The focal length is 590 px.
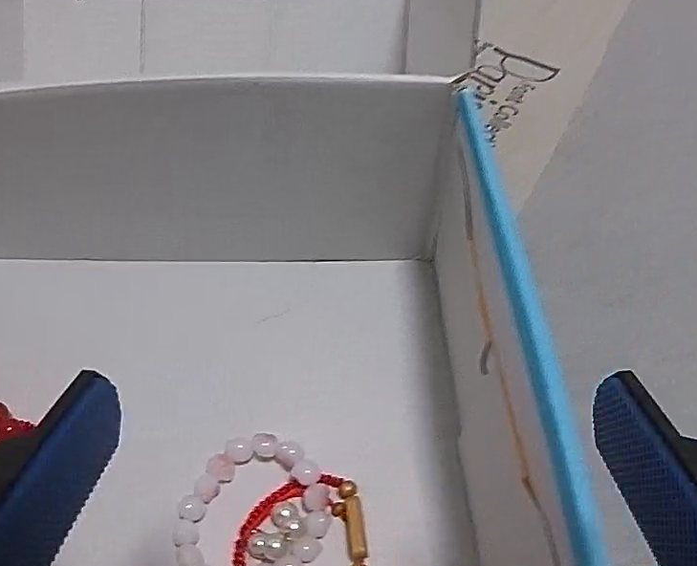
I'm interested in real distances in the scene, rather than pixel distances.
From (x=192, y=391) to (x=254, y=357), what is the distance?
37 millimetres

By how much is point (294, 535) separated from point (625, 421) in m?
0.178

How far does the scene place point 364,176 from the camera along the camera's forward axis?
292mm

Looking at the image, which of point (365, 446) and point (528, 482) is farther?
point (365, 446)

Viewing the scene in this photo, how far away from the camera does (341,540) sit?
0.239 meters

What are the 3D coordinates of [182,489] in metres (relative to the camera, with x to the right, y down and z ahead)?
(-0.076, 0.096, 0.251)

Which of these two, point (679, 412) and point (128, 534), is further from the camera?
point (679, 412)

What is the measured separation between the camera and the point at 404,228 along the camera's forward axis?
1.050 ft

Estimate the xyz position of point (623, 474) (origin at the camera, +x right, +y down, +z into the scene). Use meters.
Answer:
(0.051, 0.037, 0.099)

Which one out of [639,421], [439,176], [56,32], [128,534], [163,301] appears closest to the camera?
[639,421]

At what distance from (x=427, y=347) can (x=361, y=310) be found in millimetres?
42

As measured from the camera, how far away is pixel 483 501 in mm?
228

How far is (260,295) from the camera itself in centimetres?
32.2

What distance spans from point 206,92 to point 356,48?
24.4cm

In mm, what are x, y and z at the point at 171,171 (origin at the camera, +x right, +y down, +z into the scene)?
(-90, -55, 286)

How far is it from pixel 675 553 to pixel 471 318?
0.170 meters

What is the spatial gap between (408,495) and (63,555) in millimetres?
161

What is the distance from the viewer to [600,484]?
0.252 metres

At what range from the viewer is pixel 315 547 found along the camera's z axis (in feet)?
0.772

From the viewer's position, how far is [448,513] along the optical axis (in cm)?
24.7

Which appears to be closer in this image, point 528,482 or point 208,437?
point 528,482

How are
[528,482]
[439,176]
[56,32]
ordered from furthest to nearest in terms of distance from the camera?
[56,32], [439,176], [528,482]

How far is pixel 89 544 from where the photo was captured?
231mm
